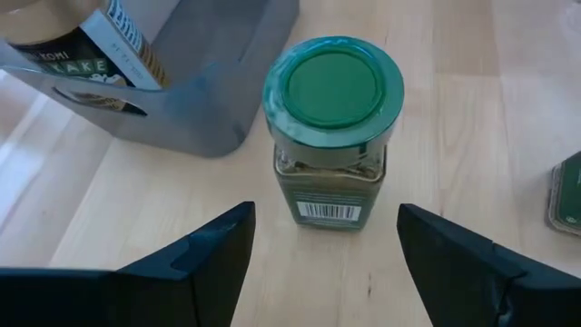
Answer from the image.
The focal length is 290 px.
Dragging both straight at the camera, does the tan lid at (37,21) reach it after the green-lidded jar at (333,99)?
yes
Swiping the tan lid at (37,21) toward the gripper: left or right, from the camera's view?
right
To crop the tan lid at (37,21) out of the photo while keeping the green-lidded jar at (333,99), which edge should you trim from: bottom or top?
top
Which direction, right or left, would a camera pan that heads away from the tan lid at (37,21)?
right
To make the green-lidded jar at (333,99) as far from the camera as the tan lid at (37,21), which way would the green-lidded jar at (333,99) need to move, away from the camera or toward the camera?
away from the camera
